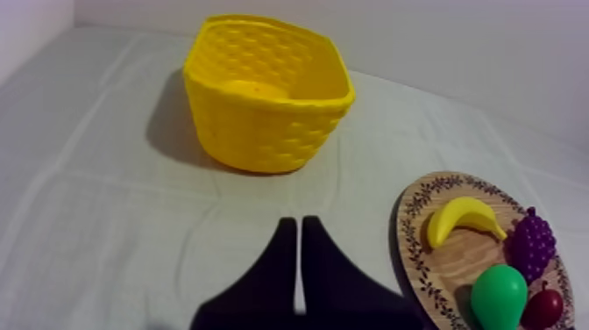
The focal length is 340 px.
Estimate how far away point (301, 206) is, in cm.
39.1
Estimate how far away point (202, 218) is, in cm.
34.2
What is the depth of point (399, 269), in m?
0.35
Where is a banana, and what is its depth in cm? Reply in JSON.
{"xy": [464, 212], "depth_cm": 40.1}
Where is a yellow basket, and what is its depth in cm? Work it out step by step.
Location: (260, 120)
Edge pixels: (183, 71), (338, 120)
Apparent span = √((338 - 183)² + (120 - 71)²) = 163 px
Actual span ≈ 17.5 cm
Distance from the camera = focal length · actual span / apparent span = 340 · 17.5 / 163 = 36.5 cm
